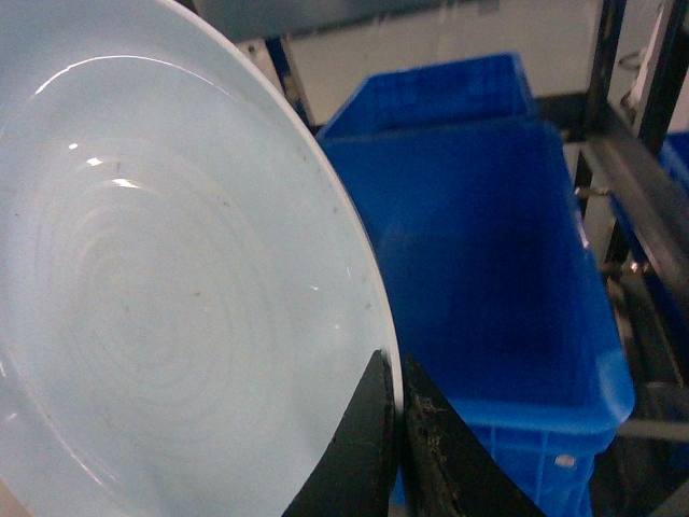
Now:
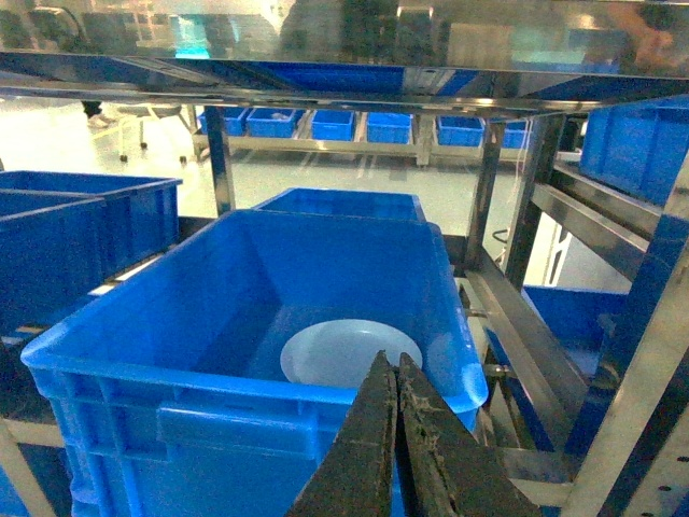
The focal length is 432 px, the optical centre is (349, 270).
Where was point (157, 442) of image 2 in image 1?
hidden
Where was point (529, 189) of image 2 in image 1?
[678, 6]
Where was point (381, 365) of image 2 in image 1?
on the gripper
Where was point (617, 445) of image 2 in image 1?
out of view
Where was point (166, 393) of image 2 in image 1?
hidden
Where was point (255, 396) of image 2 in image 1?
hidden
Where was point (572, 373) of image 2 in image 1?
out of view
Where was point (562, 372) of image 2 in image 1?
out of view
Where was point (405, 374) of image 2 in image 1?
on the gripper
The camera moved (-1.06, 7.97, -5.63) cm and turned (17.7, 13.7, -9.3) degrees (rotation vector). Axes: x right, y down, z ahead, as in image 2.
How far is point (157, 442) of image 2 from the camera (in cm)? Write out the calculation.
Match in image 1: hidden, so can't triangulate
Depth by eye: about 30.0 cm
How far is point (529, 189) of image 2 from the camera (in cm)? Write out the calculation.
Match in image 1: (678, 6)
Lens distortion: small
With the camera's turn undone = (678, 6) rotated by (-17.7, -13.7, 9.3) degrees = (534, 221)
Shift in y = 221 - 189 = 32 px
Pixels from centre = 221 - 270 = -49 px
Depth = (focal length * move down - pixels from centre * move ahead) / shift = (432 * 7.97 - (-49) * (-5.63)) / 32 = (3443.04 - 275.87) / 32 = 3167.17 / 32 = 99.0 cm
